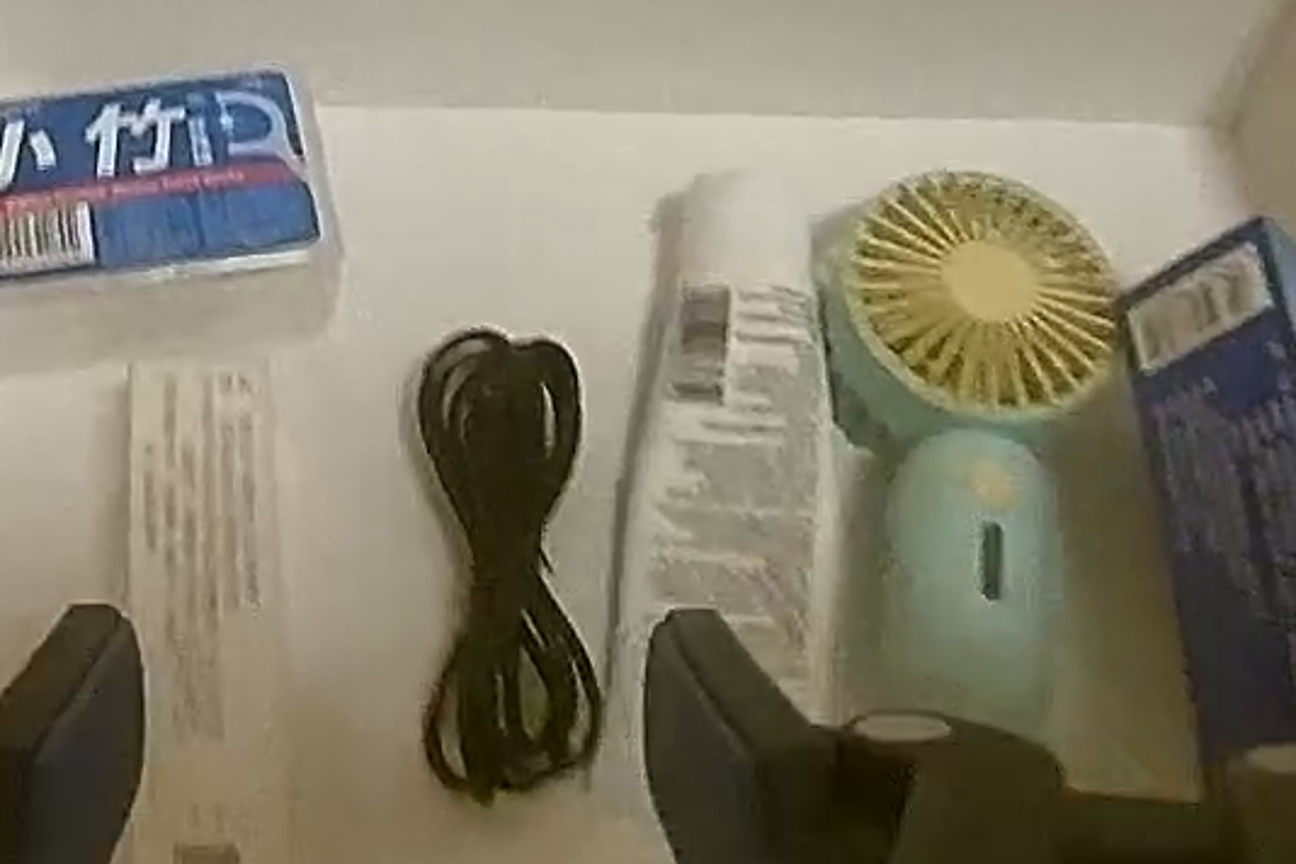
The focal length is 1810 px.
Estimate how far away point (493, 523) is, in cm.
34.3
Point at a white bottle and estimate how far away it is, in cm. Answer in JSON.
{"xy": [731, 447], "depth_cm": 35.6}
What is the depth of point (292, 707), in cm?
33.0
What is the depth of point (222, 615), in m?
0.341
